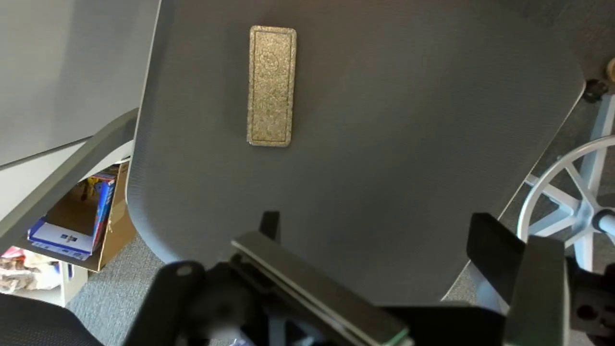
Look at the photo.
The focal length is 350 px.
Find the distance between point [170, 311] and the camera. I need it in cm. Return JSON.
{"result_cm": 8.8}
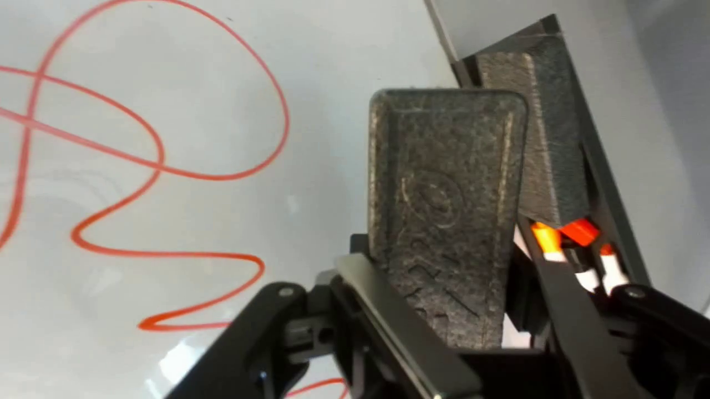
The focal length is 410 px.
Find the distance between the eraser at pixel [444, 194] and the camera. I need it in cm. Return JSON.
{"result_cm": 13.5}
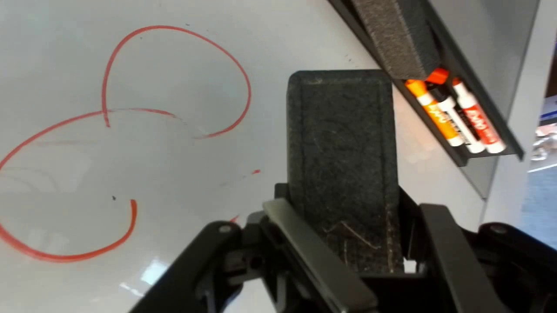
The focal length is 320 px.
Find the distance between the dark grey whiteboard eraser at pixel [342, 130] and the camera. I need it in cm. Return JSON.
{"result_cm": 14.1}
